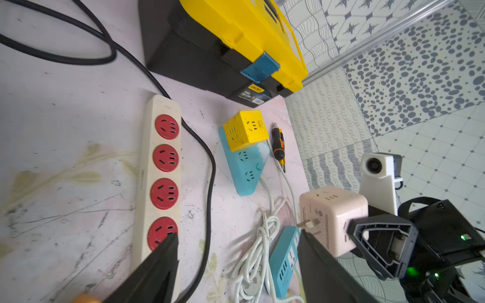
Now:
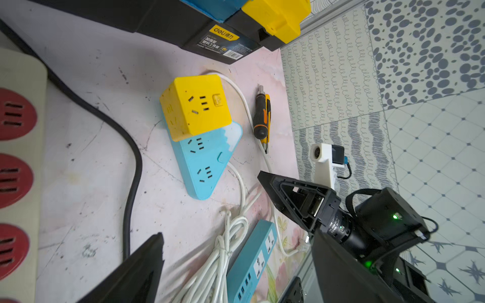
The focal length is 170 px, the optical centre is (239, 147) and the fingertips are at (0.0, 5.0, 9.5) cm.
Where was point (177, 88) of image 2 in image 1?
[241, 116]
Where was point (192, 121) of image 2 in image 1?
[249, 134]
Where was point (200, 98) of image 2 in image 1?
[252, 122]
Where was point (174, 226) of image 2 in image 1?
[231, 213]
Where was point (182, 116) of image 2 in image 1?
[243, 132]
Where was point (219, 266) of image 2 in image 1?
[264, 247]
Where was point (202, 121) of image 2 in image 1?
[253, 135]
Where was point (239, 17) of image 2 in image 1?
[268, 79]
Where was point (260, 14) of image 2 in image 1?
[280, 77]
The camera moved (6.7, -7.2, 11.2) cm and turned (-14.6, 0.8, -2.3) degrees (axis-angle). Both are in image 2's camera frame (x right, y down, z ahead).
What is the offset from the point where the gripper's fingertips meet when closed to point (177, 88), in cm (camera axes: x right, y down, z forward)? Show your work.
Same point in image 1: (241, 116)
Lens distortion: small
Without the rotation = (241, 116) rotated by (14.6, -0.8, 2.3) degrees = (241, 68)
Disparity in x = 241 - 177 = 64 px
Pixels from centre = 241 - 239 = 2 px
Depth = (focal length · move right - pixels from centre · move ahead) / disparity = (170 · 6.7 - 2 · 11.2) / 64 = (1139 - 22.4) / 64 = 1116.6 / 64 = 17.4 cm
Right of the camera ≈ -6.4 cm
Down from the camera ≈ -5.7 cm
Offset = (right, down, depth) - fingertips = (-6.4, -5.7, 17.4) - (0.0, 5.0, 9.5) = (-6.4, -10.7, 7.9) cm
Would the fingertips close on that exact spot? no
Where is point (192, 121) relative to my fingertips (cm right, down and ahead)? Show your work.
Same point in image 1: (249, 134)
Lens distortion: small
Without the rotation = (249, 134) rotated by (14.6, -0.8, 2.3) degrees = (249, 89)
Disparity in x = 249 - 192 = 57 px
Pixels from centre = 249 - 239 = 10 px
Depth = (focal length · move right - pixels from centre · move ahead) / disparity = (170 · 6.7 - 10 · 11.2) / 57 = (1139 - 112) / 57 = 1027 / 57 = 18.0 cm
Right of the camera ≈ -5.0 cm
Down from the camera ≈ -2.6 cm
Offset = (right, down, depth) - fingertips = (-5.0, -2.6, 18.0) - (0.0, 5.0, 9.5) = (-5.0, -7.6, 8.5) cm
Would the fingertips close on that exact spot? no
